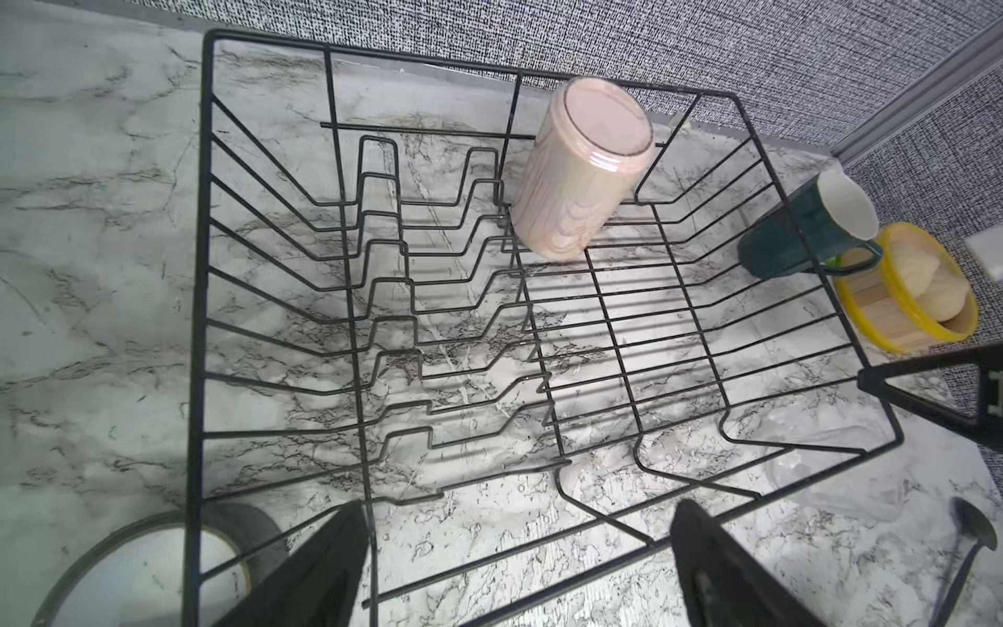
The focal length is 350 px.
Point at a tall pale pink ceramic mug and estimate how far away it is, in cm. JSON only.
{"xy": [593, 149], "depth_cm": 22.2}
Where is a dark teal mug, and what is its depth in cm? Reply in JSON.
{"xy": [830, 203], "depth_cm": 35.2}
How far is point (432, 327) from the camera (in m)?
0.30
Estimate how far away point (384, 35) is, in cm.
39.3
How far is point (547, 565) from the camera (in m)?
0.27
